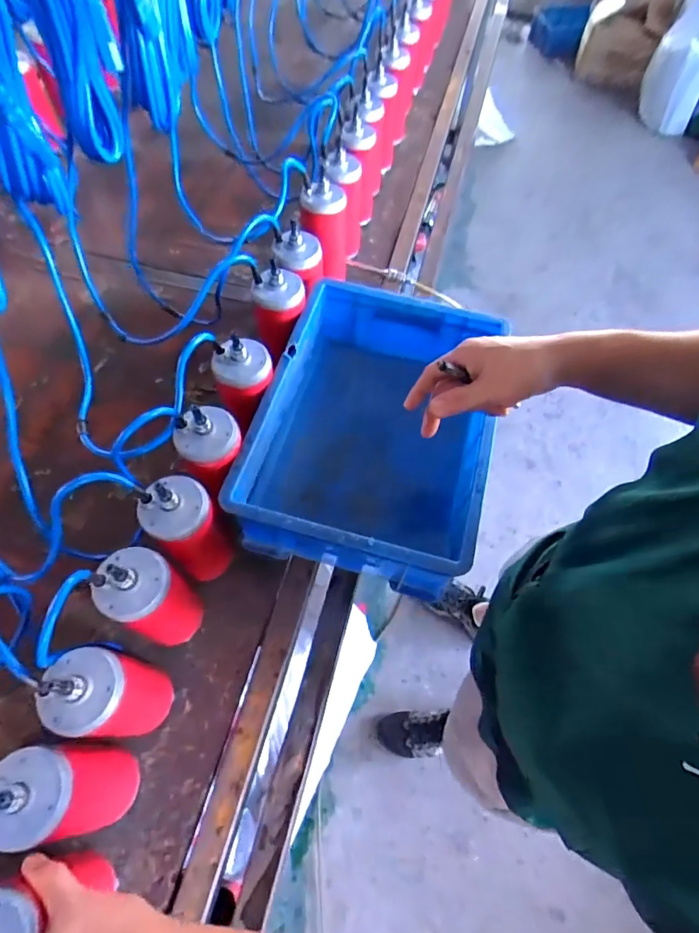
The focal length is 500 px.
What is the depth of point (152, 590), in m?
0.538
